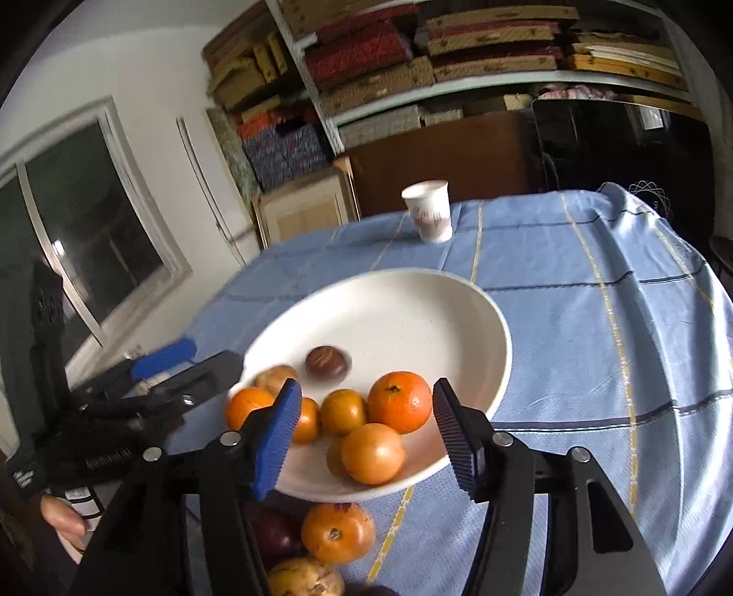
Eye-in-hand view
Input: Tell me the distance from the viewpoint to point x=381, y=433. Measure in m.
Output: about 0.159 m
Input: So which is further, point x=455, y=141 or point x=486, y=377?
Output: point x=455, y=141
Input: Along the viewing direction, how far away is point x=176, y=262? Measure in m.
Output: about 1.232 m
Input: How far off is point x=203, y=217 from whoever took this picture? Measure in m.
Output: about 1.281 m
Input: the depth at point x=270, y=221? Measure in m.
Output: about 1.492 m
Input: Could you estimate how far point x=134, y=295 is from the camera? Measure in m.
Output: about 1.035 m
